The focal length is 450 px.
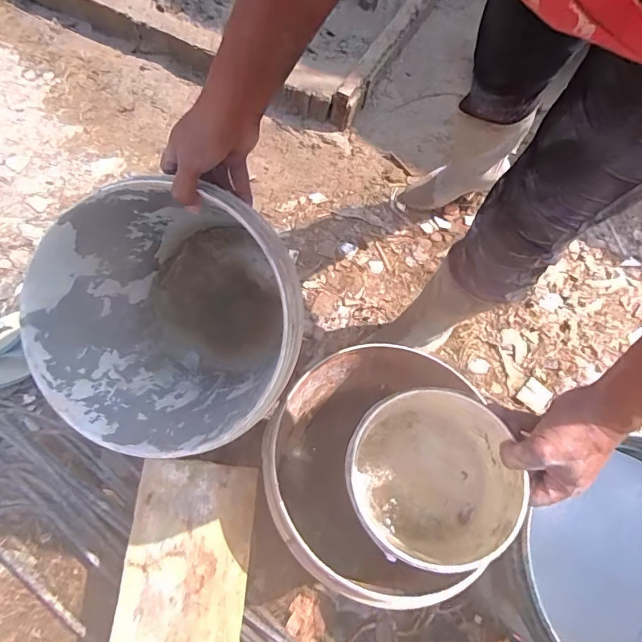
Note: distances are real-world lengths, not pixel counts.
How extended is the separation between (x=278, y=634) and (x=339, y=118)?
1211 millimetres

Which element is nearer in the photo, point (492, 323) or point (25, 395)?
point (25, 395)

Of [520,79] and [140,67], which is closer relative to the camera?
[520,79]

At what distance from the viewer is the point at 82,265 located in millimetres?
558

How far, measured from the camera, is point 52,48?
1.38m

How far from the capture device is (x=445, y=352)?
105.9cm

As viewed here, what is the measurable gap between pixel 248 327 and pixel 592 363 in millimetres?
808

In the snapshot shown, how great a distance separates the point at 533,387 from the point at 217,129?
2.996 ft

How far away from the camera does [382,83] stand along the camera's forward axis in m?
1.46

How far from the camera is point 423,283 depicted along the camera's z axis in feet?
3.77

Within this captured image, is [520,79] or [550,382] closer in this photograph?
[520,79]

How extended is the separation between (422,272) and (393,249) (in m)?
0.10

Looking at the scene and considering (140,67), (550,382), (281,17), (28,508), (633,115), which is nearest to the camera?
(281,17)

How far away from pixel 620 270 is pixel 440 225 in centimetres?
47.2

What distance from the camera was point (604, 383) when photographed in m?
0.44

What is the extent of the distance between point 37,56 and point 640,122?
167.2 centimetres

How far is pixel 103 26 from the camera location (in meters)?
1.38

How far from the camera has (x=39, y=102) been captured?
1266 mm

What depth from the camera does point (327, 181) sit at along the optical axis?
1.26 metres

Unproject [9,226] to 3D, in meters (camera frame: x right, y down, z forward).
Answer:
(-0.777, -0.237, 1.067)

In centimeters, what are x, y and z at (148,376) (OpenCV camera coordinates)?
(-26.1, 8.3, 67.4)

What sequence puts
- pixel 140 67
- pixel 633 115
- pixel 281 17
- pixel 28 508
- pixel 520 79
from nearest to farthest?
1. pixel 281 17
2. pixel 633 115
3. pixel 520 79
4. pixel 28 508
5. pixel 140 67

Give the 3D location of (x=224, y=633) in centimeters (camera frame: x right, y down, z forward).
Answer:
(-12.9, 41.1, 61.7)
